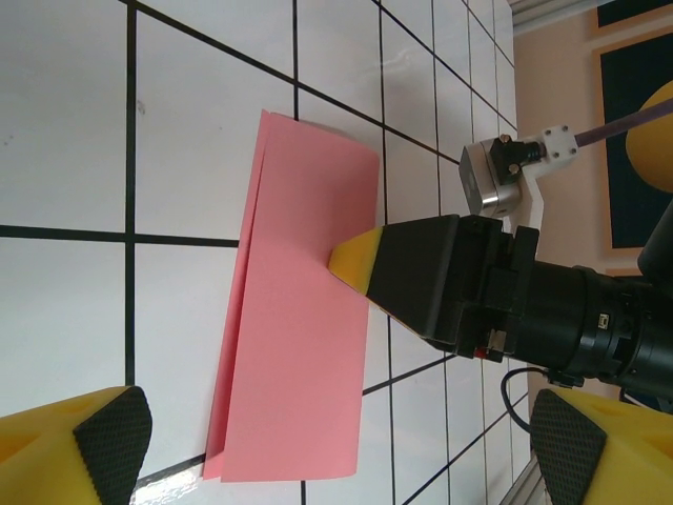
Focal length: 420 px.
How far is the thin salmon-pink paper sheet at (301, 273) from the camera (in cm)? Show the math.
Actual size ~ 20.9 cm
Edges: (278, 480), (318, 127)
Apparent size = sqrt((318 - 278)**2 + (480 - 127)**2) = 355 px
Distance = focal length * actual size / apparent size = 420 * 20.9 / 355 = 24.7 cm
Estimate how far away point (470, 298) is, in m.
0.196
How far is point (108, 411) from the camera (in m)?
0.080
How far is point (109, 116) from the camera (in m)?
0.165
